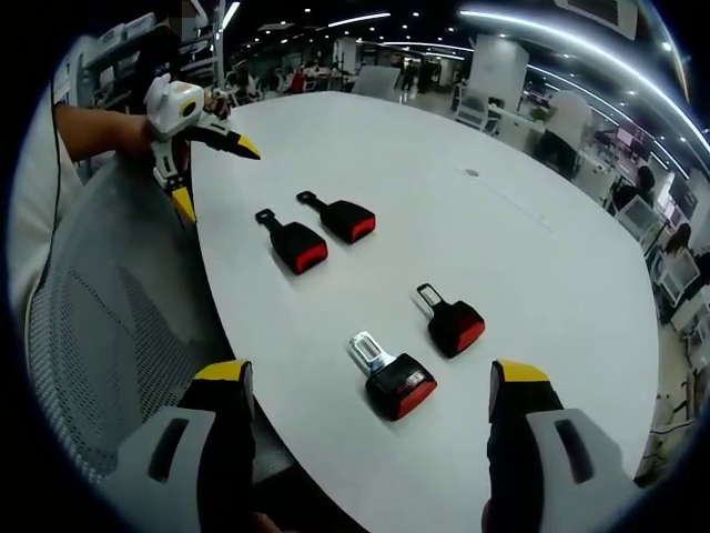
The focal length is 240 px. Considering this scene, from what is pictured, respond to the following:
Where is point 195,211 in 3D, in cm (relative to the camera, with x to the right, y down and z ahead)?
(-33.1, -11.0, 37.7)

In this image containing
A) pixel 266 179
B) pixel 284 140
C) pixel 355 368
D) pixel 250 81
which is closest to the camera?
pixel 355 368

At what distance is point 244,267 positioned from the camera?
29.5 cm

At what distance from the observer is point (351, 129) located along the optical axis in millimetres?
714

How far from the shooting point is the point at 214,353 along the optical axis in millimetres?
211

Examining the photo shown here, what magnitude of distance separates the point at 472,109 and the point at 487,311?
11.069 feet

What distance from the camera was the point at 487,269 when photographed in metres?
0.33

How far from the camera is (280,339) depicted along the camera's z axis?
0.23 meters

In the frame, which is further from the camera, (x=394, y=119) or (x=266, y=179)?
(x=394, y=119)

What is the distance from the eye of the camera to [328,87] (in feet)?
10.05

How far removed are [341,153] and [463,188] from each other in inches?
12.68

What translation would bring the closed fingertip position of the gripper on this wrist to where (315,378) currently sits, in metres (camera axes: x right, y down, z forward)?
(-0.048, 0.046, 0.081)

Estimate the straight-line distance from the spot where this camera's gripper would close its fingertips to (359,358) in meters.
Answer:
0.10

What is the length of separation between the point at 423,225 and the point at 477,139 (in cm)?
80.0

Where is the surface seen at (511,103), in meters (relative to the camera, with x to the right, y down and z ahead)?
(2.006, -2.169, 2.086)

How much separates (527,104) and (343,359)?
142.49 inches

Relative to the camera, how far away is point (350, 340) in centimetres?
23.8

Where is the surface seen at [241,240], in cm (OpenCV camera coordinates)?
(-18.7, -4.0, 33.0)

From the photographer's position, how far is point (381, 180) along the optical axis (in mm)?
488

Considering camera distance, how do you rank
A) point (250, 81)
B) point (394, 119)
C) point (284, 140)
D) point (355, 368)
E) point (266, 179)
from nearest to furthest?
point (355, 368)
point (266, 179)
point (284, 140)
point (394, 119)
point (250, 81)

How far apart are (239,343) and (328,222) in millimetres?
213

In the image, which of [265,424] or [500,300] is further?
[500,300]

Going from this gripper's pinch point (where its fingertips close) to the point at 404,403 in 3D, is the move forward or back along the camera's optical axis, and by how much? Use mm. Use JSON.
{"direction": "forward", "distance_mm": 48}

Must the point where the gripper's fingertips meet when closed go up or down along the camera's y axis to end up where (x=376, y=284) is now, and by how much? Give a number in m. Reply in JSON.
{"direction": "up", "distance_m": 0.039}

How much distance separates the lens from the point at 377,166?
53.3 centimetres

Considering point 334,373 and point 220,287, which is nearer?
point 334,373

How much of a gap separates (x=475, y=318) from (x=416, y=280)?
9.8 centimetres
